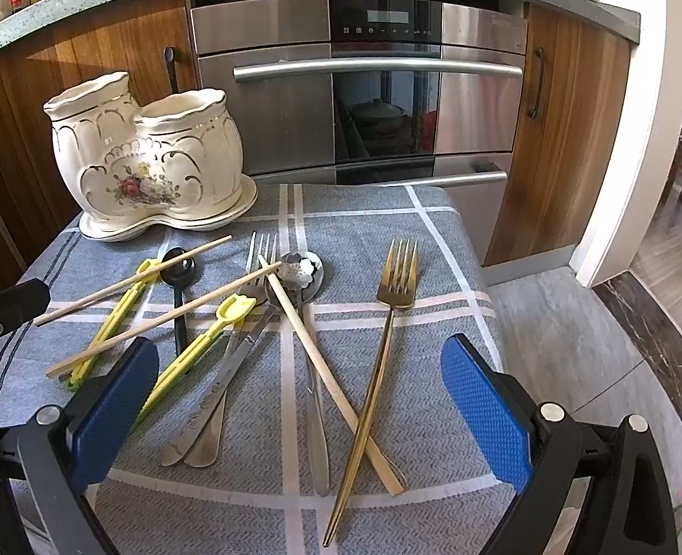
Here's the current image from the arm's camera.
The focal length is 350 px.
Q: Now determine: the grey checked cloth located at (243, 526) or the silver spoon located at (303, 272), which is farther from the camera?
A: The silver spoon.
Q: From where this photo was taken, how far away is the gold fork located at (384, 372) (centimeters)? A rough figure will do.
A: Approx. 21 cm.
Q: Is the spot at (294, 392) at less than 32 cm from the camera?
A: Yes.
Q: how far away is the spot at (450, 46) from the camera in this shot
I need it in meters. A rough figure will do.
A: Approx. 0.48 m.
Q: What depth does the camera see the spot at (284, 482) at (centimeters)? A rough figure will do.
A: Approx. 16 cm.
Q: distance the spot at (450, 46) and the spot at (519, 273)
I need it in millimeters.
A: Approx. 708 mm.
